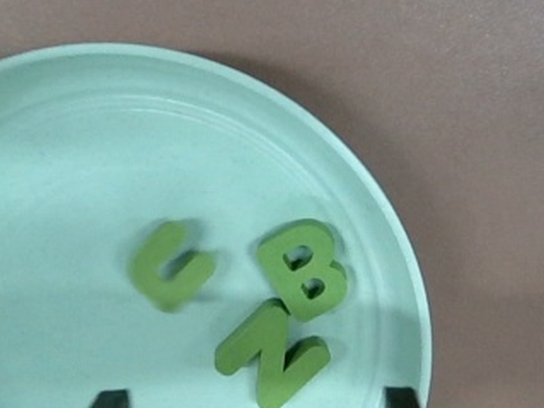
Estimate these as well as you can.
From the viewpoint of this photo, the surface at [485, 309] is 23.5 cm away.
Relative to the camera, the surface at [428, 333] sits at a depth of 20.7 cm.
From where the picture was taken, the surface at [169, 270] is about 23.3 cm away.
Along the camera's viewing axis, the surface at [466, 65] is 21.6 cm out.
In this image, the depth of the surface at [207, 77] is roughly 20.1 cm.
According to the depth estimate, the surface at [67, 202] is 22.9 cm from the camera.
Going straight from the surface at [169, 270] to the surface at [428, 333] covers 9.0 cm.
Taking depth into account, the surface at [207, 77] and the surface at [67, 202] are 6.9 cm apart.
